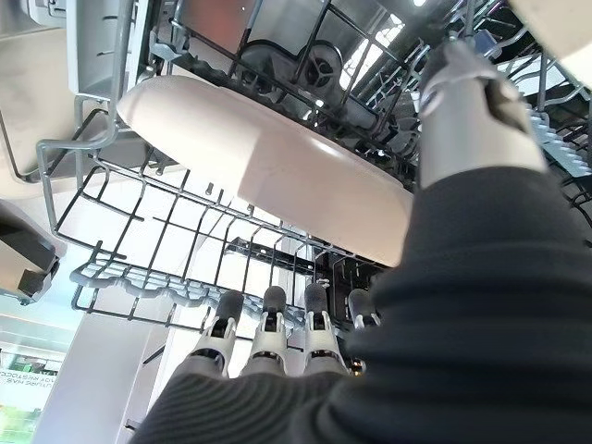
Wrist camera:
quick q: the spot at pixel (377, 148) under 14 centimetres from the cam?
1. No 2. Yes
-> 1. No
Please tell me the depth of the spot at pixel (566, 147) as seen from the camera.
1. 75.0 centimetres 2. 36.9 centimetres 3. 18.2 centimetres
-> 3. 18.2 centimetres
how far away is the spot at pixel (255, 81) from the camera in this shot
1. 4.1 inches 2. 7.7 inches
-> 2. 7.7 inches
